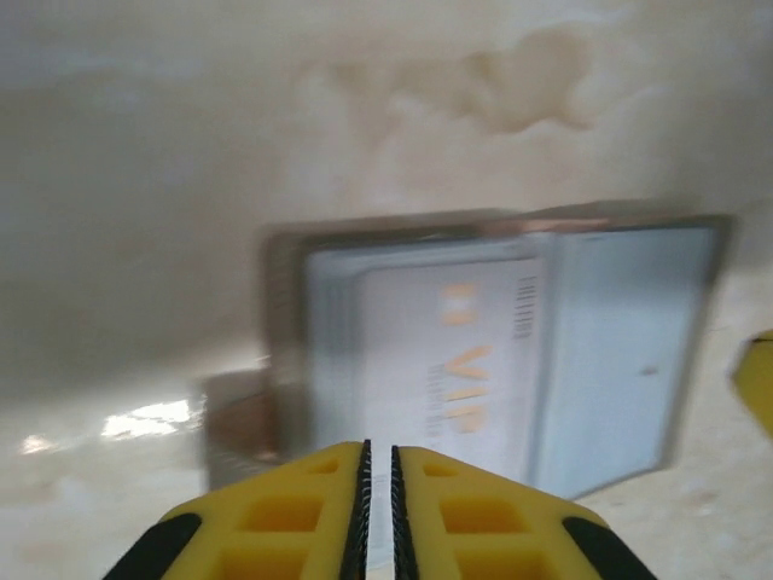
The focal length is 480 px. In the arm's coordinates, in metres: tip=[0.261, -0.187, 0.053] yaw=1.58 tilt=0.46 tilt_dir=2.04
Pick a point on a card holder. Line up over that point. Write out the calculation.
Card holder: at (628, 351)
Going straight down, the gripper lands at: (329, 395)
Offset right in the picture ≈ 0.103 m
Offset up in the picture ≈ -0.001 m
Picture right, in the arm's axes = (cos(yaw), sin(yaw)) = (cos(1.58), sin(1.58)) = (-0.009, 1.000)
Picture up, in the arm's axes = (-sin(yaw), cos(yaw)) = (-1.000, -0.009)
Move = offset right · picture right + offset up · picture up = 0.103 · (-0.009, 1.000) + (-0.001) · (-1.000, -0.009) = (0.000, 0.103) m
Target = tip + move = (0.261, -0.187) + (0.000, 0.103) = (0.261, -0.084) m
Length of the move = √(0.000² + 0.103²) = 0.103 m
Lined up before the move (within 0.02 m)? 0.103 ≥ 0.02, so no
